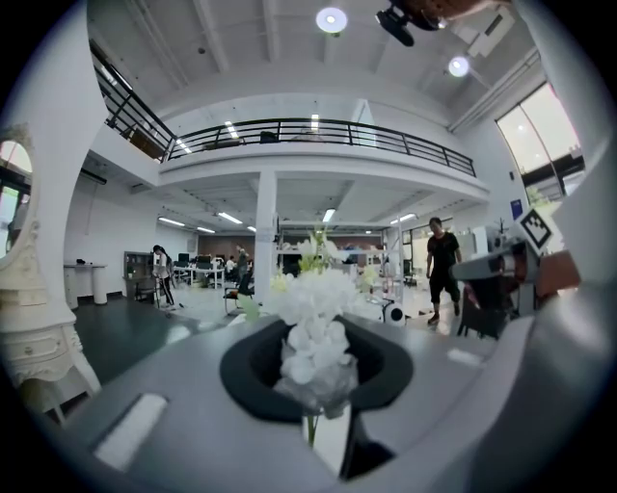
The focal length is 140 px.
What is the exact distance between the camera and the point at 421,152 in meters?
2.478

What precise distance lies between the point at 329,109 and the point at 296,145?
4166 millimetres

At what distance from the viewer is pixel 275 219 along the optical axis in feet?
6.745

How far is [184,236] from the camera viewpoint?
16.928ft

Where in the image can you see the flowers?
[315, 307]

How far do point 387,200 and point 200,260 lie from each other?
6.778 metres

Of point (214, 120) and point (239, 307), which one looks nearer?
point (239, 307)

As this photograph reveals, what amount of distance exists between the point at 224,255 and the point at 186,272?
2.138 m

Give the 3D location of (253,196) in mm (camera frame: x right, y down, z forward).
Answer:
(-1463, -1154, 3485)

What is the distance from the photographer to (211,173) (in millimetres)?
2014

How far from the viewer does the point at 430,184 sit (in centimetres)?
215.5

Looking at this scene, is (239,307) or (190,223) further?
(190,223)

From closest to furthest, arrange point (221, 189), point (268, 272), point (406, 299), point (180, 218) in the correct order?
point (268, 272) < point (221, 189) < point (406, 299) < point (180, 218)

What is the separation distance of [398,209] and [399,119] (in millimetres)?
2661

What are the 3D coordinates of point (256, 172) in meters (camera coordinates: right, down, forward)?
(-0.831, -1.078, 2.063)

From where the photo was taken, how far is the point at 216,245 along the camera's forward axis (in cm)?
573.5

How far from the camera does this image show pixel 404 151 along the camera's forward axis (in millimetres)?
2465

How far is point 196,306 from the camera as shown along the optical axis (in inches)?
118.10
